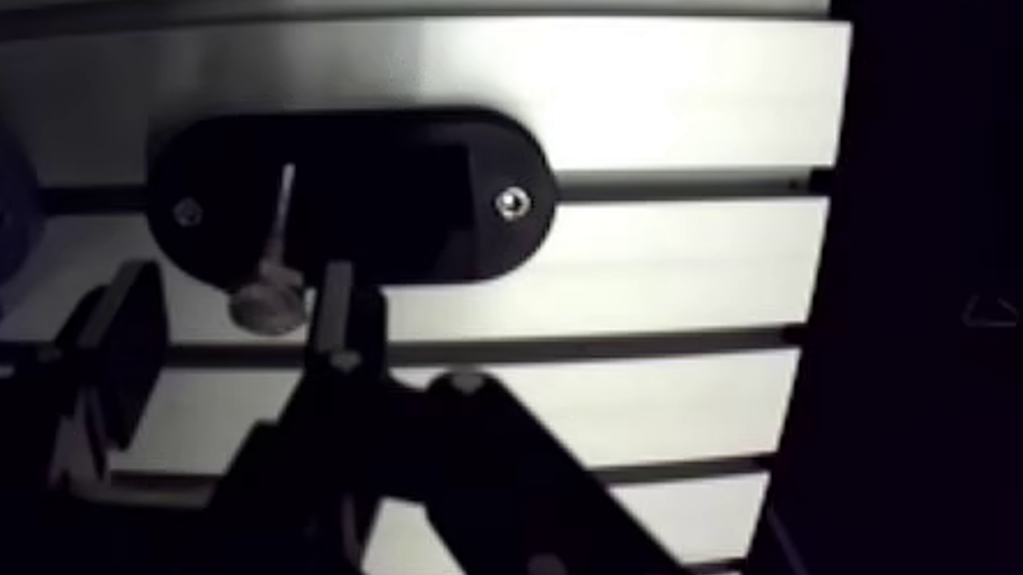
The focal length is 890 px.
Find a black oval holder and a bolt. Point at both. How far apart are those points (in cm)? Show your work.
Black oval holder: at (426, 183), depth ≈ 21.1 cm
Bolt: at (511, 204), depth ≈ 21.6 cm
Offset across the image ≈ 2.2 cm
Depth offset = 21.6 − 21.1 = 0.5 cm
Distance = √(offset across the image² + depth offset²) = √(2.2² + 0.5²) = 2.3 cm
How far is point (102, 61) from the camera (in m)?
0.21
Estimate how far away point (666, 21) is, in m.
0.21
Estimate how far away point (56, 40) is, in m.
0.21
